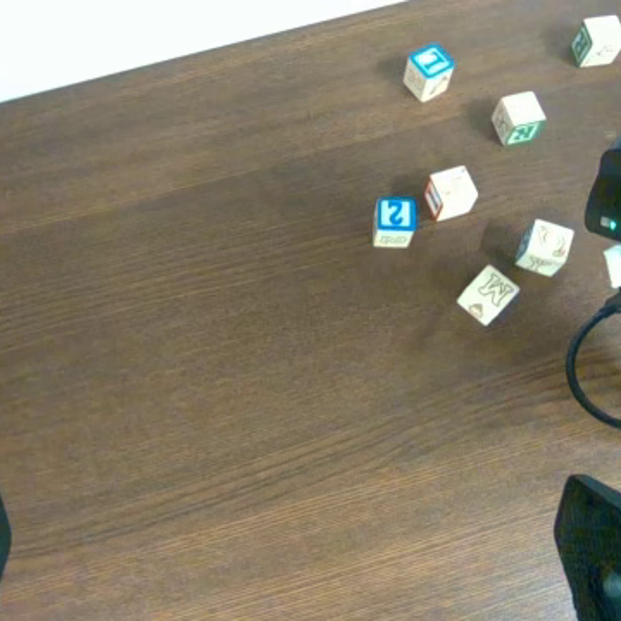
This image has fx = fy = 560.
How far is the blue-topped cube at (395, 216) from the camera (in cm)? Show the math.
Physical span: about 4.0 cm
Opposite edges: (395, 197), (395, 247)
Span in pixels = 247 - 197 = 50 px
Depth = focal length * physical span / span in pixels = 560 * 4.0 / 50 = 44.8 cm
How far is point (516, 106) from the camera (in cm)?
47.8
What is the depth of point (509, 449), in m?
0.415
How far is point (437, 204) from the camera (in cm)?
46.6
